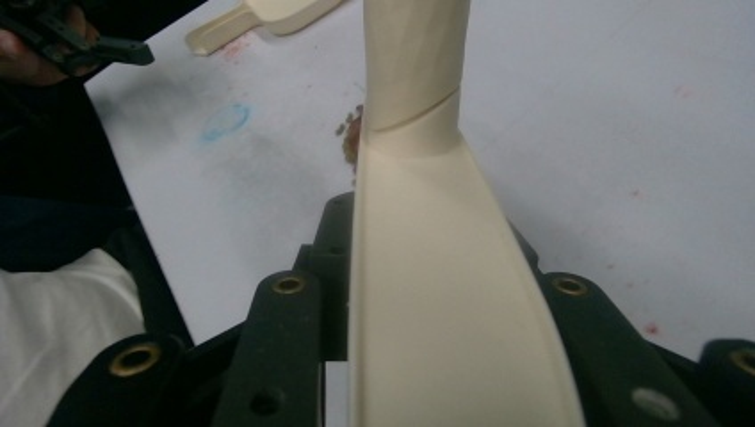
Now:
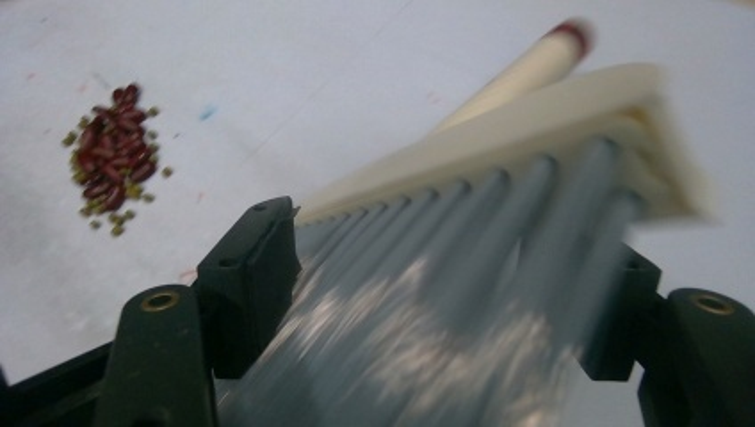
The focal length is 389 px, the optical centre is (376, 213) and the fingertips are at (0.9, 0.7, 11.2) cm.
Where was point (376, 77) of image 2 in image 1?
[613, 74]
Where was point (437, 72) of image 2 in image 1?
[686, 66]
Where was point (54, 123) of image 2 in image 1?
[328, 119]
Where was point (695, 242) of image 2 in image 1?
out of view
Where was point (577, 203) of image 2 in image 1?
out of view
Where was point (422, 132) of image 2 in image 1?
[672, 124]
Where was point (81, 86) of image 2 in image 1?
[345, 91]
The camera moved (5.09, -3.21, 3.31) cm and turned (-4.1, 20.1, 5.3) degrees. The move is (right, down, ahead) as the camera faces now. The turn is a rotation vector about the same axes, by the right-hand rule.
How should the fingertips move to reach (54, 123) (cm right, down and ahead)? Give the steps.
In image 1: (328, 119)
Lens distortion: small
With the camera's turn undone = (328, 119) rotated by (4.1, -20.1, -5.3) degrees = (162, 88)
Disparity in x = 162 - 54 = 108 px
Pixels from centre = 162 - 376 = -214 px
Depth = (focal length * move right - pixels from centre * move ahead) / disparity = (389 * 5.09 - (-214) * 3.31) / 108 = (1980.01 - (-708.34)) / 108 = 2688.35 / 108 = 24.9 cm
Right of the camera ~ -20.9 cm
Down from the camera ~ -5.8 cm
Offset = (right, down, depth) - fingertips = (-20.9, -5.8, 24.9) - (0.9, 0.7, 11.2) = (-21.8, -6.5, 13.7) cm
Would the fingertips close on that exact spot? no
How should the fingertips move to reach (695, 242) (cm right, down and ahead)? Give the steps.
In image 1: out of view, so can't triangulate
Estimated depth ~ 18.3 cm
Right of the camera ~ 15.2 cm
Down from the camera ~ 1.4 cm
Offset = (right, down, depth) - fingertips = (15.2, 1.4, 18.3) - (0.9, 0.7, 11.2) = (14.3, 0.7, 7.1) cm
Would the fingertips close on that exact spot? no
